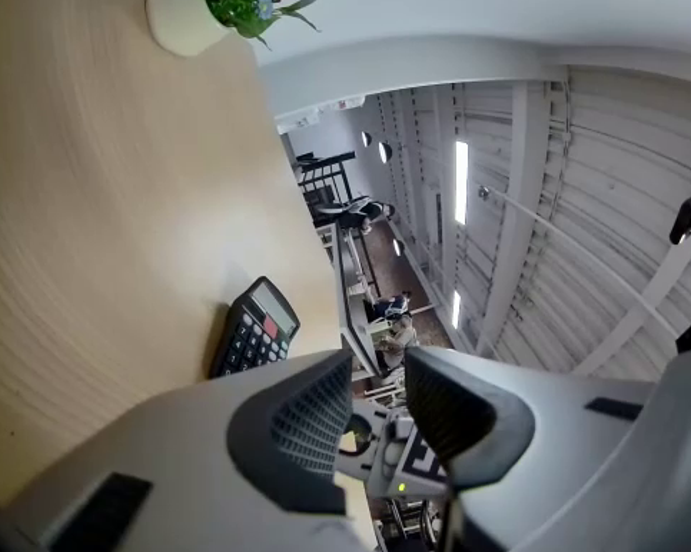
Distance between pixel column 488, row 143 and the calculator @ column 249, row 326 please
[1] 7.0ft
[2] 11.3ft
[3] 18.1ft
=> 2
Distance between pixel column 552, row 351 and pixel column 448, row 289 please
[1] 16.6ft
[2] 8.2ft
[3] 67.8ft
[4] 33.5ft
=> 2
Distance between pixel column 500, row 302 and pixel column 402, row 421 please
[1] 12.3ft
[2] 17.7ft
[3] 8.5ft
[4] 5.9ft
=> 1
